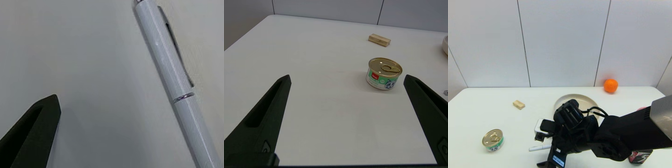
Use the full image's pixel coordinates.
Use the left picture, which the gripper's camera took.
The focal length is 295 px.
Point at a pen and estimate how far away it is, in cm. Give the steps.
Location: (192, 134)
Opposite edges: (187, 144), (210, 134)
Span in the image = sqrt((210 - 187)**2 + (144 - 134)**2) = 25 px
Actual span ~ 1.2 cm
Depth = focal length * actual span / span in the image = 295 * 1.2 / 25 = 14.2 cm
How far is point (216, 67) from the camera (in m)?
0.145
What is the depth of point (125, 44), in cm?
14.2
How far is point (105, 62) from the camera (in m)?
0.142
